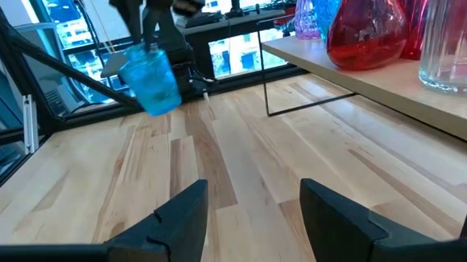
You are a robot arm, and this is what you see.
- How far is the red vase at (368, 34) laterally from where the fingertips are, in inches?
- 4.0 inches to the right
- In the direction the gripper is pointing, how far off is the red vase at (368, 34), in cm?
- 13.8 centimeters
